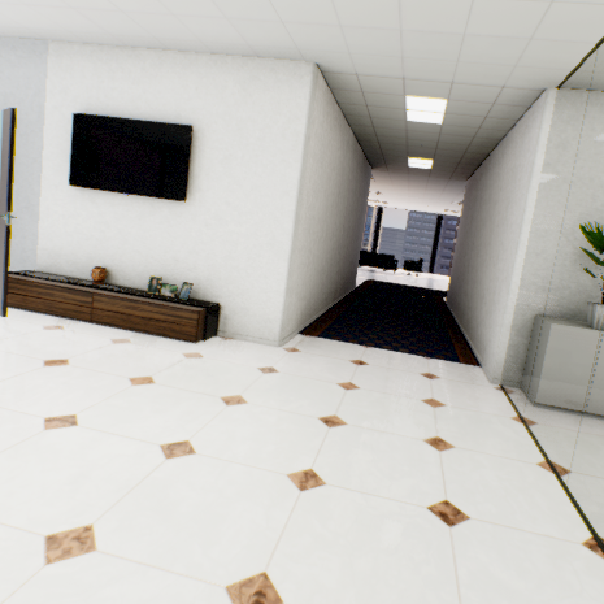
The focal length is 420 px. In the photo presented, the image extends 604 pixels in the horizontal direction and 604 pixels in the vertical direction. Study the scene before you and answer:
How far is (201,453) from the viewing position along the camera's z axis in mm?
2439

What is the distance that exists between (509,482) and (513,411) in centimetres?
128

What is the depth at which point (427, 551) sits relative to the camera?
183 cm

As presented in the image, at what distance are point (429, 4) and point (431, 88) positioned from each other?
161 centimetres

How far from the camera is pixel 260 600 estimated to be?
1.55 metres

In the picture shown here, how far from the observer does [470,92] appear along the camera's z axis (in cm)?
419

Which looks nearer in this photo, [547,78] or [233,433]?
[233,433]

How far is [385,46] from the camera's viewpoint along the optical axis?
3.51 meters

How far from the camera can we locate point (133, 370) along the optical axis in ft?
11.6

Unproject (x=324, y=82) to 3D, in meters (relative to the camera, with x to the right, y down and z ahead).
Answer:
(0.27, -2.48, 4.58)

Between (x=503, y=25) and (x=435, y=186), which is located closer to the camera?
(x=503, y=25)

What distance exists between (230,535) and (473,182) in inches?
325

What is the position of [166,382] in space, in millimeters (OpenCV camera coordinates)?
(-1023, 615, 3377)

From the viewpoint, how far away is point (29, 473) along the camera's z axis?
2.15 metres

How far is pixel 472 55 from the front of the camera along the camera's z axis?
3374 mm

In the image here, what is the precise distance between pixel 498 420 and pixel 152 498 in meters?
2.63

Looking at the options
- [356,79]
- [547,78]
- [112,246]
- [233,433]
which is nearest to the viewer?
[233,433]

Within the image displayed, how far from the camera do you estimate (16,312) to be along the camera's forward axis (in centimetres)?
482

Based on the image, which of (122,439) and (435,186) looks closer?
(122,439)

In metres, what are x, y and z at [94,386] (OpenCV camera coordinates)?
(-1.46, 0.60, 3.17)

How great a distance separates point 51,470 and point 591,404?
405cm

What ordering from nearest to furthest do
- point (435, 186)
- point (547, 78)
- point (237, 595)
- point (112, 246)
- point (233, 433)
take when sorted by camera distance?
point (237, 595), point (233, 433), point (547, 78), point (112, 246), point (435, 186)

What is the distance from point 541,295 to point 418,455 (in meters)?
2.39
